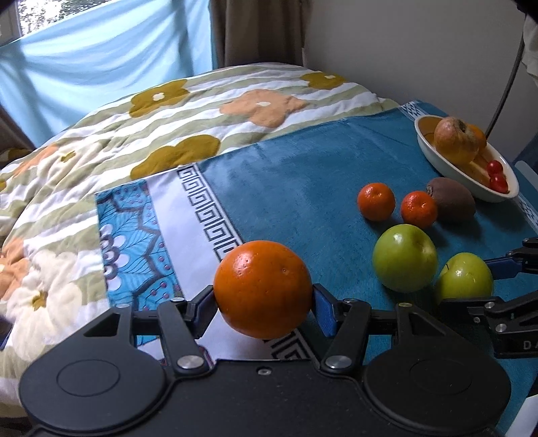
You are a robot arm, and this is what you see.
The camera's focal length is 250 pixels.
<question>From which side should air be blown at the kiwi to move it toward the photo's middle, right or left?</question>
<answer>Right.</answer>
<question>Is the kiwi lost if only the left half of the frame is kept?</question>
<answer>Yes.</answer>
<question>With y measured upward from the image's bottom edge, which of the large orange @ 262,284 or the kiwi comes first when sorting by y ascending?</question>
<answer>The large orange.</answer>
